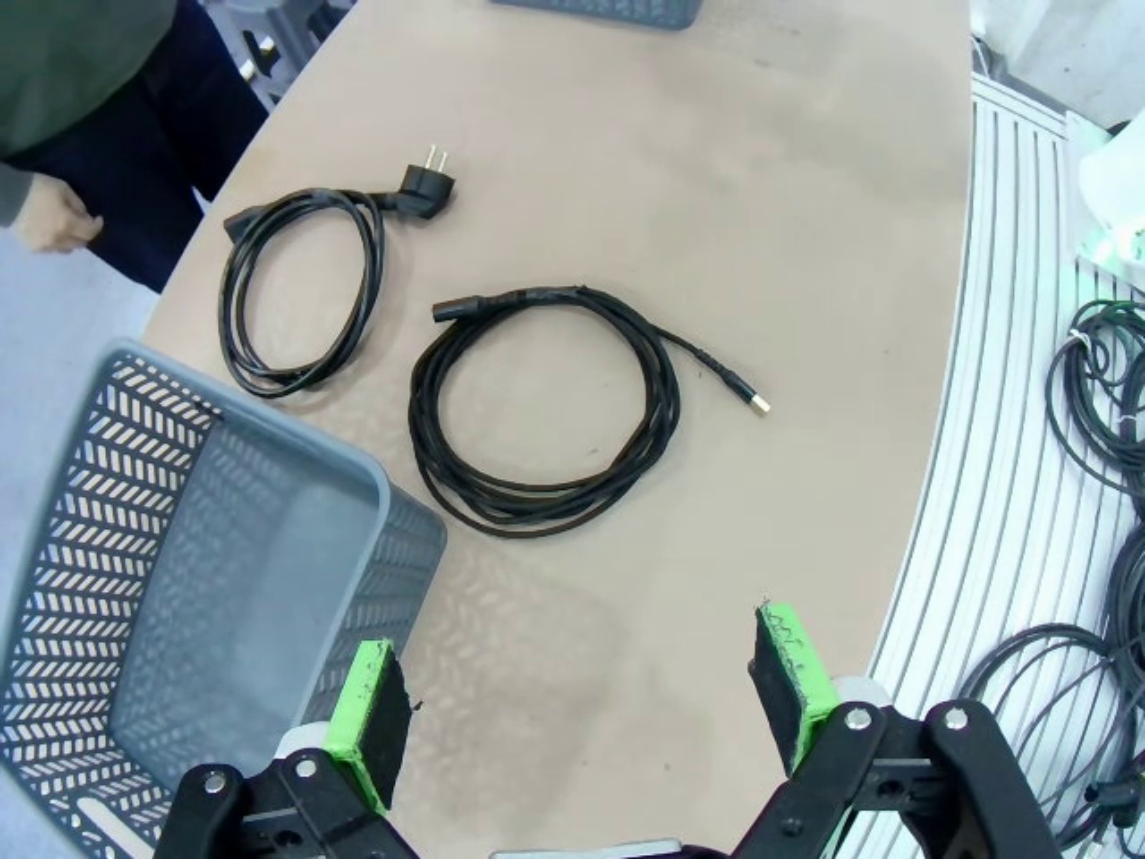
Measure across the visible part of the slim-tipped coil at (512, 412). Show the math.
Physical size: about 17.3 cm
Opposite edges: (419, 470), (654, 326)
Apparent size = sqrt((654 - 419)^2 + (470 - 326)^2) = 276 px
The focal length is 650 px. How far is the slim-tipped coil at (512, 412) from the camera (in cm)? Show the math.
Depth = focal length * physical size / apparent size = 650 * 17.3 / 276 = 40.7 cm
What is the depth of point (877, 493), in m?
0.38
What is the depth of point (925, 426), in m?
0.38
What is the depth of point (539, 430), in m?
0.41
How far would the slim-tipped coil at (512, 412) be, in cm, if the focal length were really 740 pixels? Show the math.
Depth = focal length * physical size / apparent size = 740 * 17.3 / 276 = 46.4 cm
